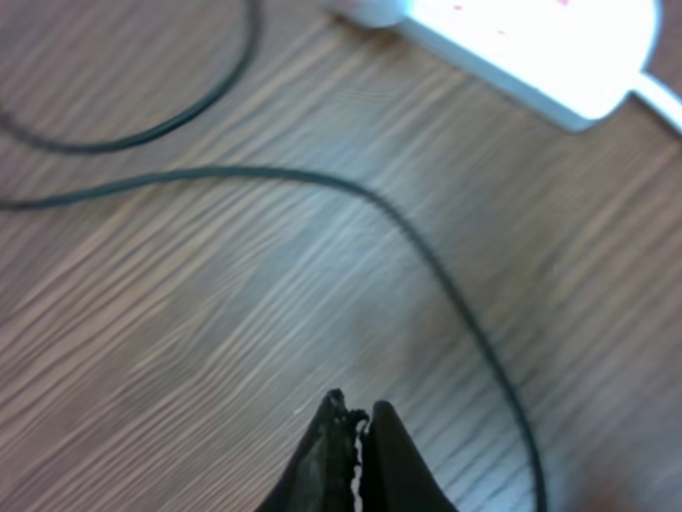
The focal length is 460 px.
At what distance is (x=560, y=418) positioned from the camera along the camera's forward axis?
0.22 m

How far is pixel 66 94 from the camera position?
252 mm

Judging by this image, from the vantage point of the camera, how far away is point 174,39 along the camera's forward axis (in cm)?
24.5

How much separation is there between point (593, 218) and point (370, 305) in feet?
0.39

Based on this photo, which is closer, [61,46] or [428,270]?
[428,270]

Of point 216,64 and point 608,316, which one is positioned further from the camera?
point 216,64

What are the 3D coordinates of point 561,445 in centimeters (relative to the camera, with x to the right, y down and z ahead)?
(10.9, 9.4, 22.0)

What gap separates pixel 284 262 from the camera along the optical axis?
23.7cm

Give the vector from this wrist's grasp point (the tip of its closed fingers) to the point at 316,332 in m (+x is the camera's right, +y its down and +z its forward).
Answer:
(-0.018, 0.004, 0.140)

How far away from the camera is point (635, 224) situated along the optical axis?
0.710 feet

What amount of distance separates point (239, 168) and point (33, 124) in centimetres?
11.6

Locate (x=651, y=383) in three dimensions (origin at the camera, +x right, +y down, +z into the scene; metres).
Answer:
(0.152, 0.062, 0.215)

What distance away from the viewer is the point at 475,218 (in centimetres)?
22.6

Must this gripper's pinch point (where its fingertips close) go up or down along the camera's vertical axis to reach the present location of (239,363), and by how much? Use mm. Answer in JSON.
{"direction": "down", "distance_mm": 21}

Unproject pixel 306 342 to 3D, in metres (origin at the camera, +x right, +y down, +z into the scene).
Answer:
(-0.017, 0.043, 0.236)

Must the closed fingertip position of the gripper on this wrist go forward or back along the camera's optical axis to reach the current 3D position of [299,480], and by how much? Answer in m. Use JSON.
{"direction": "back", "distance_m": 0.032}

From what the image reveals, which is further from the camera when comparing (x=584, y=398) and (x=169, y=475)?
(x=169, y=475)

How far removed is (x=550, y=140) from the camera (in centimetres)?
22.2

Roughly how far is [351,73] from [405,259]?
0.10 meters

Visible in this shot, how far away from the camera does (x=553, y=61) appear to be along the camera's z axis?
19.8cm

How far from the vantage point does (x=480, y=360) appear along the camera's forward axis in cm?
22.5

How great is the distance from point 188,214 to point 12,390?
13.4cm

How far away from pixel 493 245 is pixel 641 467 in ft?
0.43

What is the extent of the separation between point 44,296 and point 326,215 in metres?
0.16

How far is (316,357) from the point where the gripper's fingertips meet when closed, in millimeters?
143
